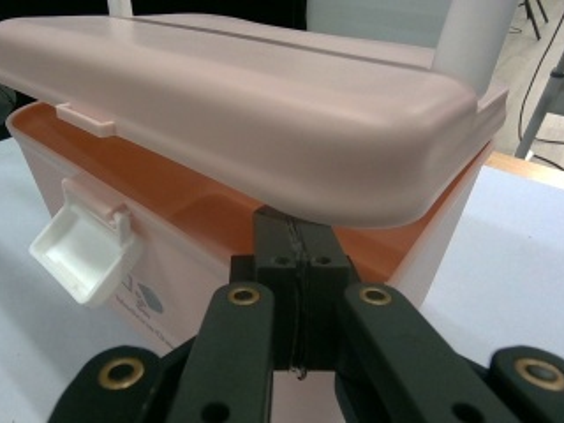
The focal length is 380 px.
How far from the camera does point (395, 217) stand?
0.076 metres

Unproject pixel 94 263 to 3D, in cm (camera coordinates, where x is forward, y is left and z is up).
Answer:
(14.0, 7.1, -2.0)

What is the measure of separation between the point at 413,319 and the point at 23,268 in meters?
0.308

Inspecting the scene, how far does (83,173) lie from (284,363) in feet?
0.397

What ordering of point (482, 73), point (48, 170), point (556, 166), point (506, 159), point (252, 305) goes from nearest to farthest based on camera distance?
point (252, 305), point (482, 73), point (48, 170), point (506, 159), point (556, 166)

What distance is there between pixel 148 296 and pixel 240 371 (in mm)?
137

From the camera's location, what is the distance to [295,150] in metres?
0.074

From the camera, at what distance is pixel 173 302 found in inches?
6.33

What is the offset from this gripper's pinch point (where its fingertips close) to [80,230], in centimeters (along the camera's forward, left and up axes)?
(4.3, 8.5, -0.1)

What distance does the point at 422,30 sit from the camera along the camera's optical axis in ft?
5.035

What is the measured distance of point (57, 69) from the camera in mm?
126

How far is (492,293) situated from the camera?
0.278m

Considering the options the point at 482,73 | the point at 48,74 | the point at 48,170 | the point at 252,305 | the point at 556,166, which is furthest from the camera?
the point at 556,166

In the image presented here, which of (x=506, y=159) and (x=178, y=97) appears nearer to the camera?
(x=178, y=97)

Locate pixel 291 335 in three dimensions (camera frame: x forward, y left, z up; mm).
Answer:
(79, -2, -25)

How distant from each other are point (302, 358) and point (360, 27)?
1.801 metres

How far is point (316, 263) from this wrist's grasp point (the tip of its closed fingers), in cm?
3.5

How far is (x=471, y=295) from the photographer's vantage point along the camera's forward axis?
27.5 centimetres

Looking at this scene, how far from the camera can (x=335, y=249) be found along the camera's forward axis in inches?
3.37

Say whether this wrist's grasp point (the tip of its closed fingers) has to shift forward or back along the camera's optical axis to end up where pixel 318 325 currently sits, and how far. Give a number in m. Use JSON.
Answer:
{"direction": "back", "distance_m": 0.035}

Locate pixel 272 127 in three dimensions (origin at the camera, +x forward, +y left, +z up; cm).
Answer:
(7.6, 0.2, 1.6)

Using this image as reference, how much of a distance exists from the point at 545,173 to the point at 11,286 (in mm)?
532

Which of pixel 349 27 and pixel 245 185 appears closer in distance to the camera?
pixel 245 185

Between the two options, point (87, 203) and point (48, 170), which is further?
point (48, 170)

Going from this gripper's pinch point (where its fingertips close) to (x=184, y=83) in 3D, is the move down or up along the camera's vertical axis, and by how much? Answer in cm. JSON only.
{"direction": "up", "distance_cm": 3.6}

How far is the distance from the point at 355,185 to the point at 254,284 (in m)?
0.027

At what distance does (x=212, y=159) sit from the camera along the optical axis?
88mm
